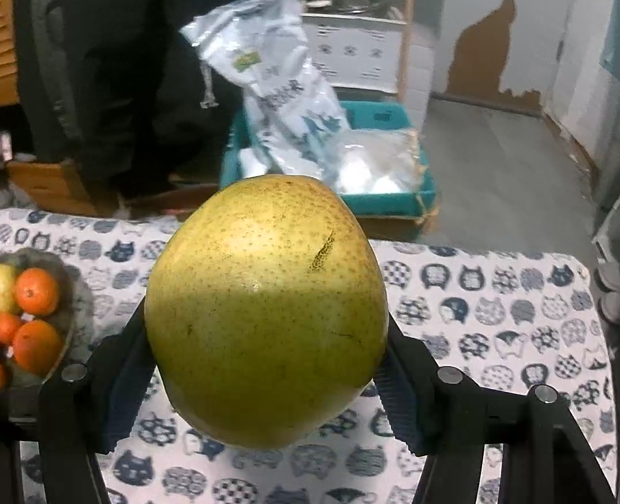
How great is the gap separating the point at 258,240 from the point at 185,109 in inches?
24.93

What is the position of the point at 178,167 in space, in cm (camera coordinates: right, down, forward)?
(-35.2, -22.5, 89.1)

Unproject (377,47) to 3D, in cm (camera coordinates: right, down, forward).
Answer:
(15.0, -41.1, 63.5)

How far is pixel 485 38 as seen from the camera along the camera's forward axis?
4.113 feet

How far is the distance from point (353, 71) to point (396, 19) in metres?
0.155

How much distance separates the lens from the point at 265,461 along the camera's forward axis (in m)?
0.300

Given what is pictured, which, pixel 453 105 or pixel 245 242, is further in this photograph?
pixel 453 105

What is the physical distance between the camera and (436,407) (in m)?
0.073

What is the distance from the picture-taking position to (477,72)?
1393mm

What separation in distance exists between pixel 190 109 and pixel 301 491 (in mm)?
627

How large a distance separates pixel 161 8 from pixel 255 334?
61.5 cm

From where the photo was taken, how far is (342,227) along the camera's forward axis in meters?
0.086

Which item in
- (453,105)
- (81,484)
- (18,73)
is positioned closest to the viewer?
(81,484)

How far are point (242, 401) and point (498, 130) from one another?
167.2 cm

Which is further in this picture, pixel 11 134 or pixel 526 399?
pixel 11 134

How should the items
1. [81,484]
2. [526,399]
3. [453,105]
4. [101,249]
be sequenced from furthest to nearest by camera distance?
1. [453,105]
2. [101,249]
3. [526,399]
4. [81,484]

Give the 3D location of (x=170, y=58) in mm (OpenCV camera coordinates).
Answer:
(-245, -347, 538)

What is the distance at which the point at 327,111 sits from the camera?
638 millimetres

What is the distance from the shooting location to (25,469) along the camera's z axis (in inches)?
9.35

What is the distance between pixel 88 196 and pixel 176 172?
0.868ft

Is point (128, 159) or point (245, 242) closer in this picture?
point (245, 242)

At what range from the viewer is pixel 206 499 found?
26.3 centimetres

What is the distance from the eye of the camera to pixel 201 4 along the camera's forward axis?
1.546ft
